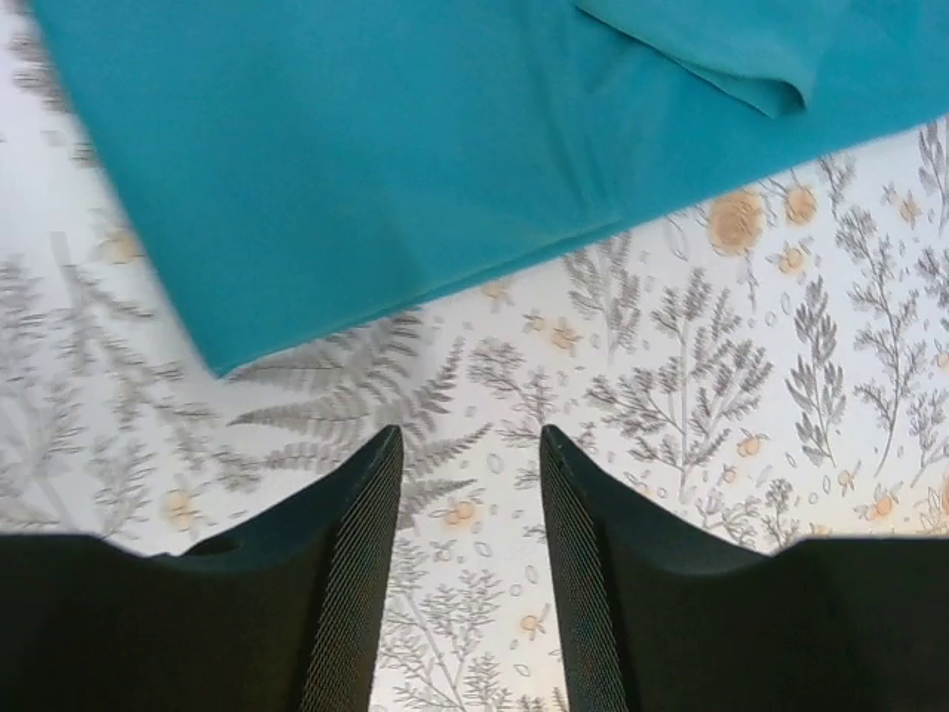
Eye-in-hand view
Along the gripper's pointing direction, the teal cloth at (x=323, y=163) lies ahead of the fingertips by 0.117 meters.
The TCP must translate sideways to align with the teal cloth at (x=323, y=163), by 0.056 meters left.
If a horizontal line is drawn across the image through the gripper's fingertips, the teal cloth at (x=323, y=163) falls above it.
